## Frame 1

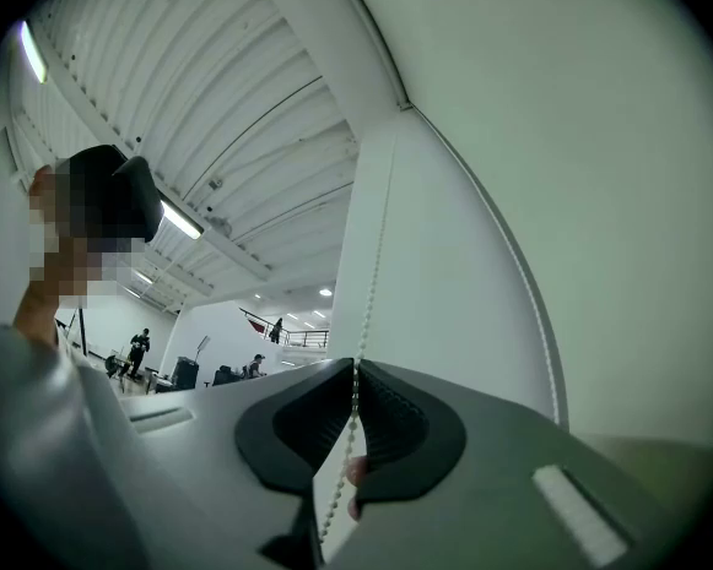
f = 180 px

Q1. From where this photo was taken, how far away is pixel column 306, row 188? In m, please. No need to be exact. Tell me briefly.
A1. 1.3 m or so.

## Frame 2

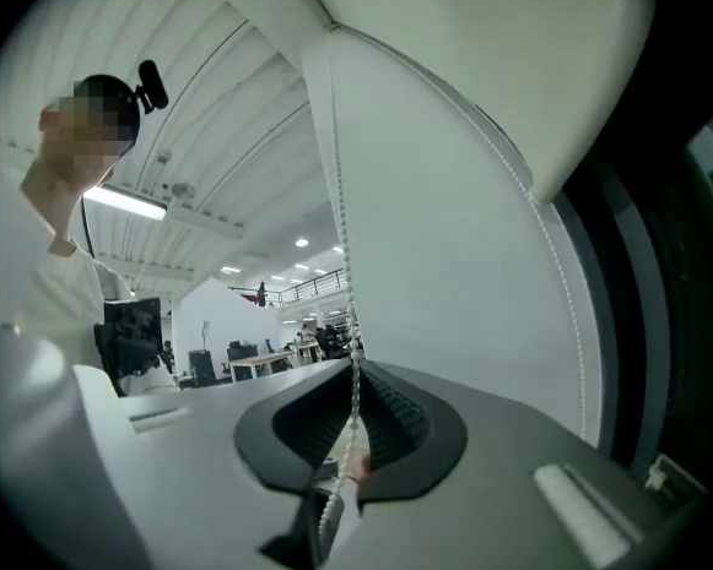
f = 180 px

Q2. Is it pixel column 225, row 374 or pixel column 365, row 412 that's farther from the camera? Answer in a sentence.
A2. Pixel column 225, row 374 is the farther one.

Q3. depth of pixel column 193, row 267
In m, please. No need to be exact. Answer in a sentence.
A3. That's 2.6 m.

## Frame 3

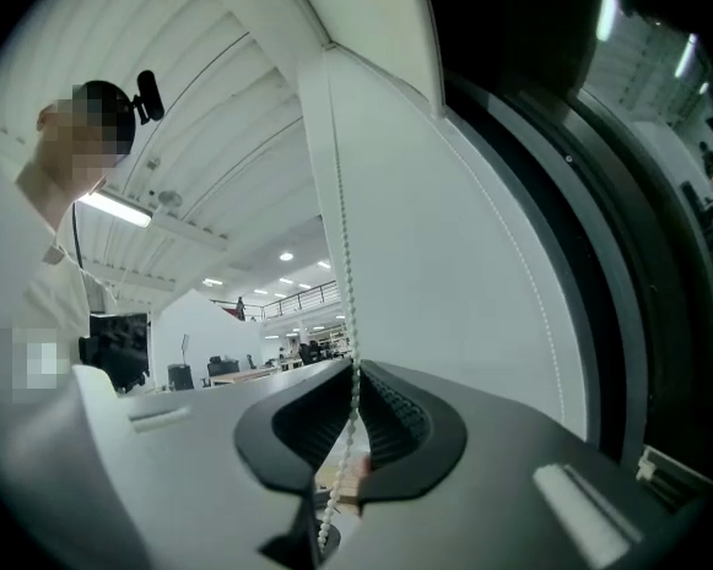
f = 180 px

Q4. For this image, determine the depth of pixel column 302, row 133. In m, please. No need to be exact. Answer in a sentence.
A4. The depth is 1.1 m.

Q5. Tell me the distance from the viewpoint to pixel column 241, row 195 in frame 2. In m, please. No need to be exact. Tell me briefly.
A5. Close to 1.6 m.

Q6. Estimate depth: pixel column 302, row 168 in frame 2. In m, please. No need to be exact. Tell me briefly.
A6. Somewhere near 1.5 m.

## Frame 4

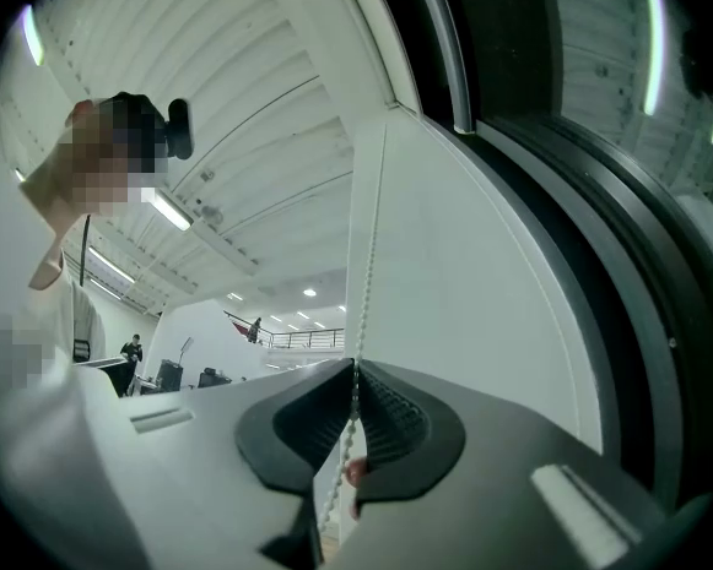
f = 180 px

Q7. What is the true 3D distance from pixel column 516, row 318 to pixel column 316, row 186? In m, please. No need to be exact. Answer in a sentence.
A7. It's about 1.6 m.

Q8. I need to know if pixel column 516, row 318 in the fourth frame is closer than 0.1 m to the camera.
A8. no

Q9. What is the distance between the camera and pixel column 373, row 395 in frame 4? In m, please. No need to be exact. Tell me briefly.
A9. Maybe 0.1 m.

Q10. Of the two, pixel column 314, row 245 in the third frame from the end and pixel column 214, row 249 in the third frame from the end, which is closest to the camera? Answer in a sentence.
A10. I'd say pixel column 214, row 249 in the third frame from the end.

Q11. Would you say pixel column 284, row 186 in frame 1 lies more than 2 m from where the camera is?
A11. no

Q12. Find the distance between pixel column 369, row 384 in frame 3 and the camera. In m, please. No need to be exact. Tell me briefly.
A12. Estimated at 0.1 m.

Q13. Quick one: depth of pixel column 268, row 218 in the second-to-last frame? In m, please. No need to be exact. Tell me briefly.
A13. Roughly 1.8 m from the viewpoint.

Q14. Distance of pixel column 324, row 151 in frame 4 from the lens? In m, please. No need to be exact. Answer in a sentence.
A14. The camera is 1.1 m from pixel column 324, row 151 in frame 4.

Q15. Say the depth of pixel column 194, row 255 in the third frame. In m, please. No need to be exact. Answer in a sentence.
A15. It's about 2.1 m away.

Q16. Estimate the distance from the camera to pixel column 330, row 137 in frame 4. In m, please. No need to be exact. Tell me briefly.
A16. Close to 1.0 m.

